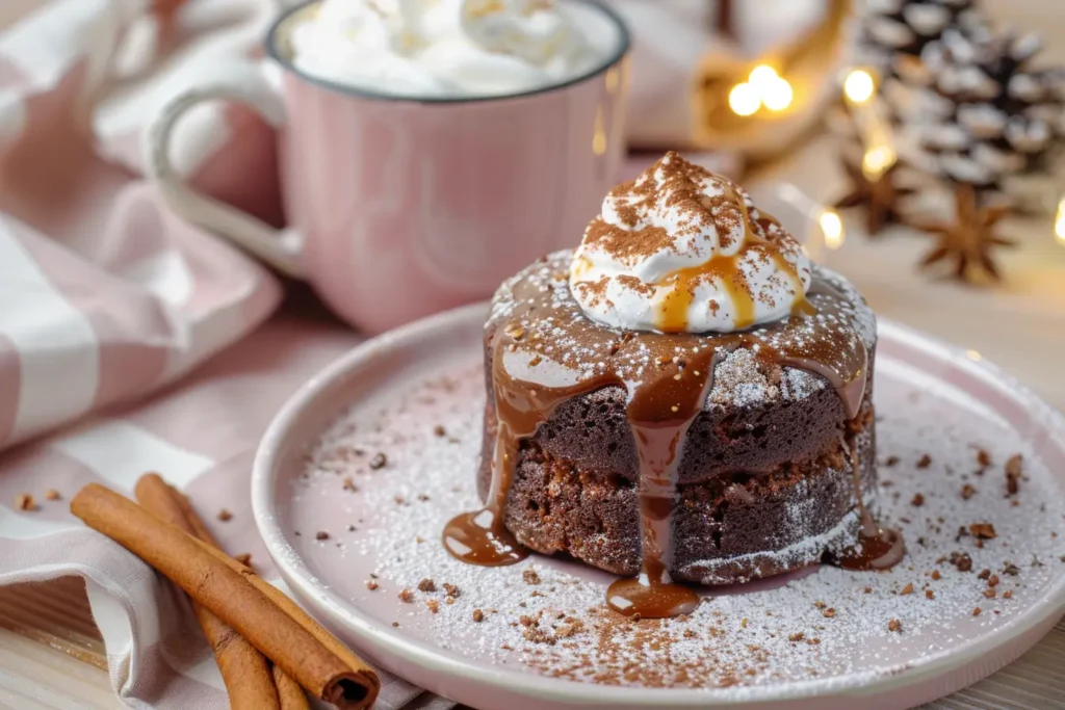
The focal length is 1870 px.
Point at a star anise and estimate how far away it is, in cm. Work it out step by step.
Pixel: (967, 236)
Edges: (961, 279), (971, 185)
Size in pixels = √((971 - 961)² + (279 - 185)²) = 95 px
True size ≈ 2.6 cm
Distance from the camera = focal length · true size / size in pixels = 1870 · 2.6 / 95 = 51.2 cm
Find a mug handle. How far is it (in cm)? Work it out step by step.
Pixel: (212, 208)
Edges: (202, 88), (284, 273)
Size in pixels = √((284 - 202)² + (273 - 88)²) = 202 px
True size ≈ 5.2 cm
Distance from the camera = focal length · true size / size in pixels = 1870 · 5.2 / 202 = 48.1 cm
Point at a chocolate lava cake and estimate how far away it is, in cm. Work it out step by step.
Pixel: (681, 396)
Edges: (525, 268), (886, 566)
Size in pixels = √((886 - 525)² + (566 - 268)²) = 468 px
True size ≈ 9.6 cm
Distance from the camera = focal length · true size / size in pixels = 1870 · 9.6 / 468 = 38.4 cm
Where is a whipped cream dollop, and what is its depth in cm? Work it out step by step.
Pixel: (686, 257)
Edges: (578, 248), (808, 267)
Size in pixels = √((808 - 578)² + (267 - 248)²) = 231 px
True size ≈ 4.7 cm
Distance from the camera = focal length · true size / size in pixels = 1870 · 4.7 / 231 = 38.0 cm
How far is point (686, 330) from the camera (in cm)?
37.8
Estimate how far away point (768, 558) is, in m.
0.385
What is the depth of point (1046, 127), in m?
0.532
